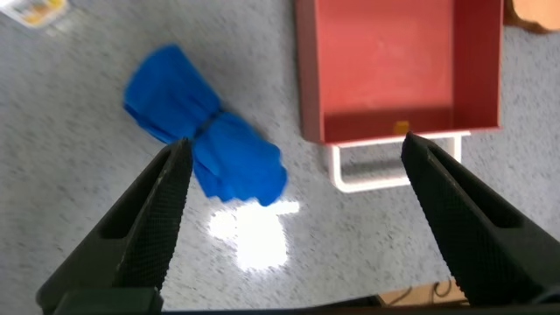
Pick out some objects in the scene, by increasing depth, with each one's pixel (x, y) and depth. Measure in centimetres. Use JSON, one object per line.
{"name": "blue cloth", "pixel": [166, 96], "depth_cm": 23.4}
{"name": "white plastic frame", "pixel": [334, 164], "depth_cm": 28.2}
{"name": "red box", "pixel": [369, 69], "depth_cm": 31.7}

